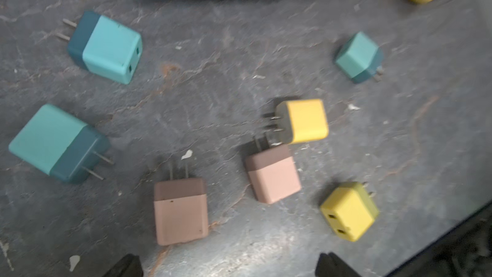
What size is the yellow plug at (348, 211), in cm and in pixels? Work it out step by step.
Real size ~ 5.1 cm
Edges: (332, 228), (368, 192)
Size in the image = sqrt((368 - 332)**2 + (228 - 192)**2) = 51 px
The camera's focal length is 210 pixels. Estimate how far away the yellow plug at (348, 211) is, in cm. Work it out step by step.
Distance from the camera = focal length * real size / size in the image = 210 * 5.1 / 51 = 21.0 cm
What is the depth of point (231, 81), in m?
0.22
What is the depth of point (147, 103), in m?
0.20
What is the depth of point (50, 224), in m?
0.16
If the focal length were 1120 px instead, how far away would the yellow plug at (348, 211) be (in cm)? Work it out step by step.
Distance from the camera = focal length * real size / size in the image = 1120 * 5.1 / 51 = 112.0 cm
